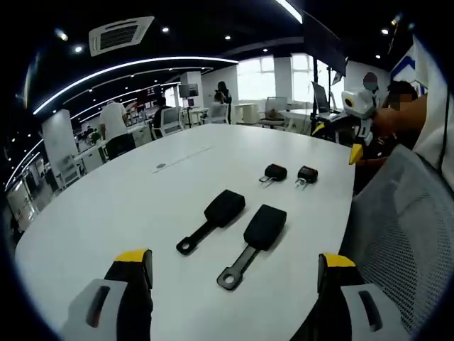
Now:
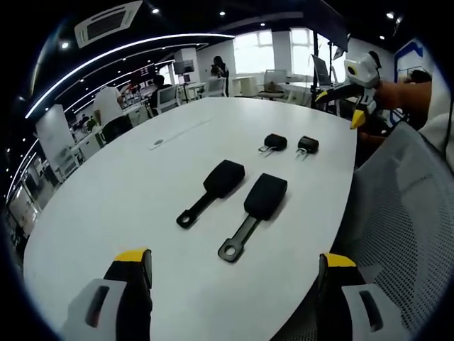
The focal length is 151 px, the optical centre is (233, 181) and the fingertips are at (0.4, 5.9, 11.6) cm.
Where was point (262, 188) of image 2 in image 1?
[261, 219]
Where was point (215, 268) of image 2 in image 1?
[213, 294]
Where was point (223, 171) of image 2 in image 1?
[223, 201]
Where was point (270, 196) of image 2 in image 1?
[269, 226]
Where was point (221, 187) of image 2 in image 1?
[222, 216]
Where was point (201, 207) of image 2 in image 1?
[201, 235]
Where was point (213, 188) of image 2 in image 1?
[213, 217]
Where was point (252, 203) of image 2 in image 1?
[252, 234]
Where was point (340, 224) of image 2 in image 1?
[338, 252]
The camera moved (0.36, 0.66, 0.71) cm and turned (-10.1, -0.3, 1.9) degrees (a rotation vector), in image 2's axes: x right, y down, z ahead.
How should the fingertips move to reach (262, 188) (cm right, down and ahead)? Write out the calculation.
Same point in image 1: (261, 219)
Lens distortion: small
Corrected for the turn = (261, 219) rotated by (10.1, 0.3, -1.9) degrees = (262, 191)
Disparity in y = 191 - 188 = 3 px, too small to triangulate
Depth ≈ 23.8 cm
Right of the camera = (x - centre x) × depth / focal length = (262 - 233) × 23.8 / 151 = 4.6 cm
Down from the camera = (y - centre y) × depth / focal length = (188 - 181) × 23.8 / 151 = 1.1 cm
Offset = (right, down, depth) - fingertips = (4.6, 1.1, 23.8) - (0.4, 5.9, 11.6) = (4.2, -4.8, 12.2) cm
Would the fingertips close on that exact spot? no
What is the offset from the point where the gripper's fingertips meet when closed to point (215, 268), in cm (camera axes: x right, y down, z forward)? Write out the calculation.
Same point in image 1: (213, 294)
Lens distortion: too large to triangulate
Depth ≈ 17.4 cm
Right of the camera ≈ -2.4 cm
Down from the camera ≈ 11.3 cm
Offset = (right, down, depth) - fingertips = (-2.4, 11.3, 17.4) - (0.4, 5.9, 11.6) = (-2.8, 5.4, 5.8) cm
Would the fingertips close on that exact spot? no
